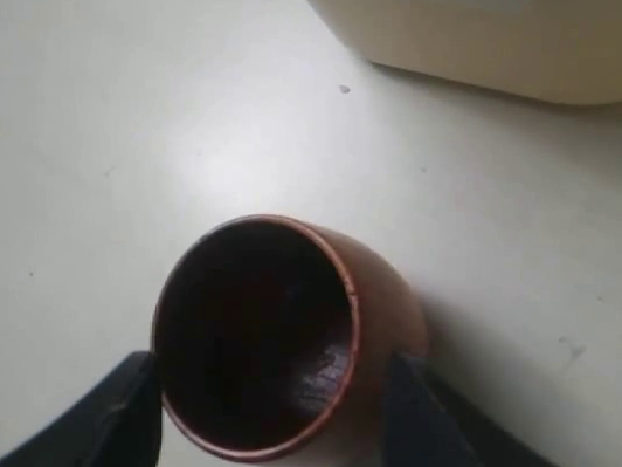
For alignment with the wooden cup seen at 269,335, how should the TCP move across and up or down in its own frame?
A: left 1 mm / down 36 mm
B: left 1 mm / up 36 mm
A: left 1 mm / down 36 mm
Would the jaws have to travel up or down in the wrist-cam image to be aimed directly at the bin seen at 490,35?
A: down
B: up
B: up
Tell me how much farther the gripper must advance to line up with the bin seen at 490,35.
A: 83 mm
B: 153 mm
A: 83 mm
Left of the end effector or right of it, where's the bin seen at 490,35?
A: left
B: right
B: right
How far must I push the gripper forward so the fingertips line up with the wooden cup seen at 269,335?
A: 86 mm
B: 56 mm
A: 86 mm
